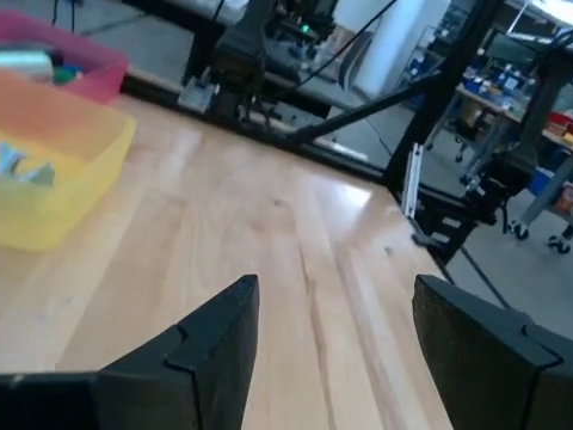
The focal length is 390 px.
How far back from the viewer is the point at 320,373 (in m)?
0.314

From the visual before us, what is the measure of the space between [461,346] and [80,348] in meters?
0.254

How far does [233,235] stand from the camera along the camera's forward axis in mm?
435

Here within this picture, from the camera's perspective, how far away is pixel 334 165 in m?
0.763

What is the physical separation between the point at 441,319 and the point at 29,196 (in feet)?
0.979

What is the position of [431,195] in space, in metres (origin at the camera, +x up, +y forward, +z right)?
(0.042, 0.817, 0.310)

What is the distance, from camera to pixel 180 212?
435 mm

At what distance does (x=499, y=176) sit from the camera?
2.642 feet

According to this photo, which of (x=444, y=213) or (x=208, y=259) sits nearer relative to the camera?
(x=208, y=259)

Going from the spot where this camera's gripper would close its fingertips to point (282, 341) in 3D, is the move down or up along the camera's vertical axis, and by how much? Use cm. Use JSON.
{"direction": "down", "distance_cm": 8.7}

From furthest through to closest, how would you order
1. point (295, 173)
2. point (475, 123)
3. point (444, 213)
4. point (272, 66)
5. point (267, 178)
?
point (475, 123) > point (272, 66) > point (444, 213) > point (295, 173) > point (267, 178)

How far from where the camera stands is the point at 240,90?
27.69 inches

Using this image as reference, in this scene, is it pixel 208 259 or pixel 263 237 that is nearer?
pixel 208 259

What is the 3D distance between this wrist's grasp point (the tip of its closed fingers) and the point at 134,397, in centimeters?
7.2

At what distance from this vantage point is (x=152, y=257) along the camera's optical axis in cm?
35.5

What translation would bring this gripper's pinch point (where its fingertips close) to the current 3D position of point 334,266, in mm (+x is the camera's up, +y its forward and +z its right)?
(-41, 350, 45)

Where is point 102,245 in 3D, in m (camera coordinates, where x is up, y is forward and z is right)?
(-0.027, 0.344, -0.163)

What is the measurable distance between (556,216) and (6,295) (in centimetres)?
495.7

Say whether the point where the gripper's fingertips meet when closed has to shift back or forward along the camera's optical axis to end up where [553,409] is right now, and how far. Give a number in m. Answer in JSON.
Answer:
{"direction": "back", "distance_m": 0.056}

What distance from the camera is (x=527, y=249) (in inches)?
145.96

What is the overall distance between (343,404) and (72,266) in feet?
0.787

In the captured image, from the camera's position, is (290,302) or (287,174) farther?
(287,174)

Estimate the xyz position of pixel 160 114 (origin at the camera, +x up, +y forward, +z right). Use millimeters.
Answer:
(170, 657, -212)

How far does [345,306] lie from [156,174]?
10.95 inches

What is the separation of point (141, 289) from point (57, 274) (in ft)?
0.204

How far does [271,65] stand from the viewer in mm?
983

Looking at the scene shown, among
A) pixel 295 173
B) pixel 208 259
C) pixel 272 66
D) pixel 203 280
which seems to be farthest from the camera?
pixel 272 66
